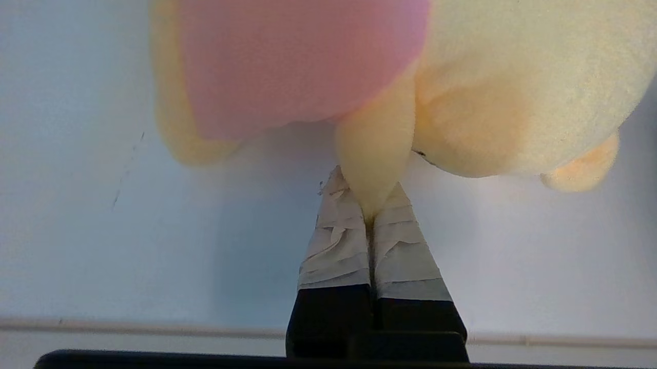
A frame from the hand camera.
Quick one: depth of the surface at 259,241 (millimetres)? I'd estimate 154 mm.
Let me know the depth of the surface at 296,188. Measure in millimetres. Depth: 158 mm.
How far off is the surface at 290,217 from the surface at 296,188 (millimetres)? I get 14 mm.
What distance is the surface at 236,259 from the camera at (millimetres)? Depth: 152 mm.
Which has the lower depth value, the surface at 592,277 or the surface at 193,309? It looks like the surface at 193,309 is nearer.
I'm checking: the surface at 503,189 further than 80 mm from the camera? True or false? true
What depth does the camera see the surface at 290,217 at (millimetres)? The surface at 290,217 sits about 157 mm away.
I need the actual distance from the surface at 592,277 to the surface at 193,309, not the on-screen one. Measure in millimetres. Looks like 204 mm.
